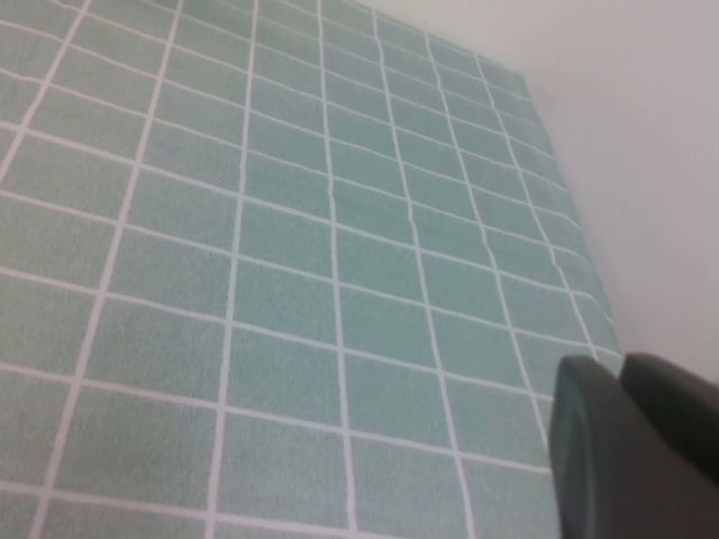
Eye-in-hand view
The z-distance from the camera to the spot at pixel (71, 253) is 0.25m.
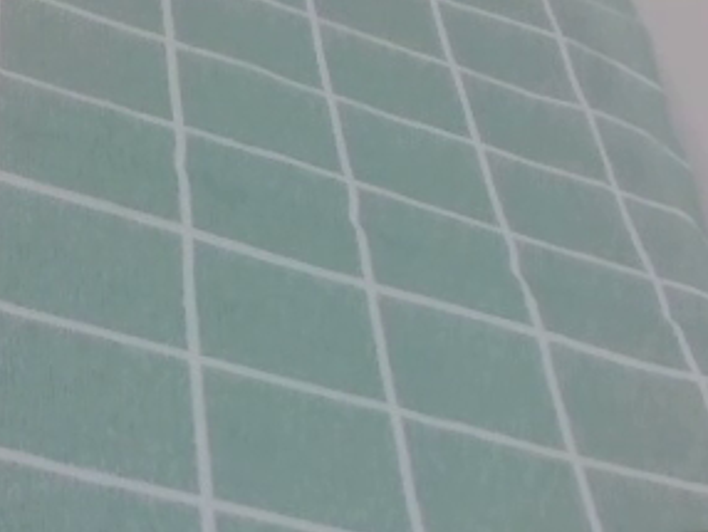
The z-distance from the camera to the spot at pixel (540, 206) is 0.46m.
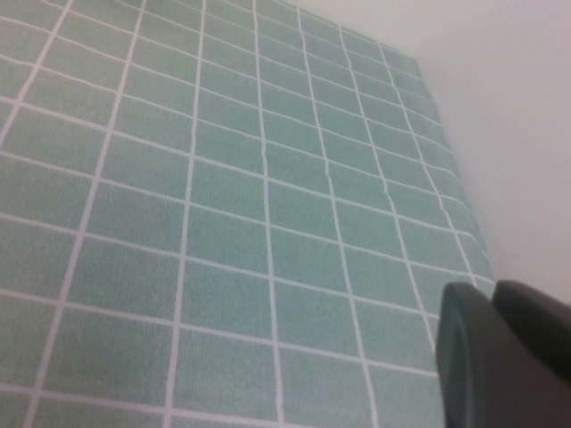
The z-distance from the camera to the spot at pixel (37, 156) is 0.27m.
